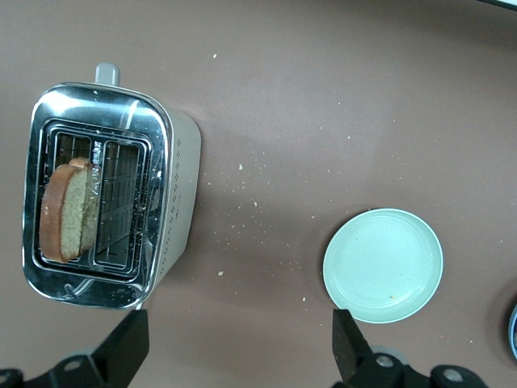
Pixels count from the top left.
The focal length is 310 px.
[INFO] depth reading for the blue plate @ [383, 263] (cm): 53
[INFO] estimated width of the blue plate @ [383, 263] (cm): 20
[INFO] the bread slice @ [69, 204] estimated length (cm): 11
